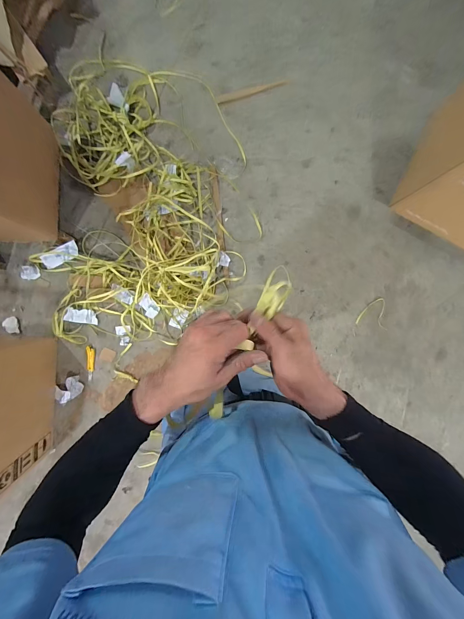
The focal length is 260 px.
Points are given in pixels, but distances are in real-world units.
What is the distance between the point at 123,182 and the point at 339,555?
154.2cm

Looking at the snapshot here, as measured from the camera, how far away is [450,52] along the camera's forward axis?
1.499m

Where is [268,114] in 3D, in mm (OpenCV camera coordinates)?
(192, -1024, 1356)

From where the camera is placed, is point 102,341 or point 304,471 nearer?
point 304,471

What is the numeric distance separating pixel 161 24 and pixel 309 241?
1.346 meters

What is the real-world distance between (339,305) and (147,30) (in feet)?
5.773

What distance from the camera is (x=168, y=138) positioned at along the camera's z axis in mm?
1358

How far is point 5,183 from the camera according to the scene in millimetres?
1094

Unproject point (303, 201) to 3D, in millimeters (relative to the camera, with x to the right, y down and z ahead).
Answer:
(394, -589, 1414)

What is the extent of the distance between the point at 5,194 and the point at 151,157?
67.0cm

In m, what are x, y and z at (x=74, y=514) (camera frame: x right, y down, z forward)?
(-0.191, 0.248, 0.313)

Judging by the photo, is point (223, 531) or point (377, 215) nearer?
point (223, 531)

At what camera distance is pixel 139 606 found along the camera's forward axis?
0.163 m

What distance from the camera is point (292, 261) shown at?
57.83 inches

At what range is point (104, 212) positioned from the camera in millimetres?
1364

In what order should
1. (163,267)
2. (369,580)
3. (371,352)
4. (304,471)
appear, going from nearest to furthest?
(369,580) → (304,471) → (163,267) → (371,352)

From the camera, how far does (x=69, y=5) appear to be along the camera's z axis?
4.097 feet

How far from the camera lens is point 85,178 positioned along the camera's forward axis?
1286 mm

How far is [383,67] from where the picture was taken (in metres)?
1.497

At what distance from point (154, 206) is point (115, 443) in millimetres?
1251

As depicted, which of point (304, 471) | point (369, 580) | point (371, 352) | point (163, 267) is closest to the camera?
point (369, 580)

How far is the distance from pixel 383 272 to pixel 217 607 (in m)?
1.702

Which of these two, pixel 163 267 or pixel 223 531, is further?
pixel 163 267
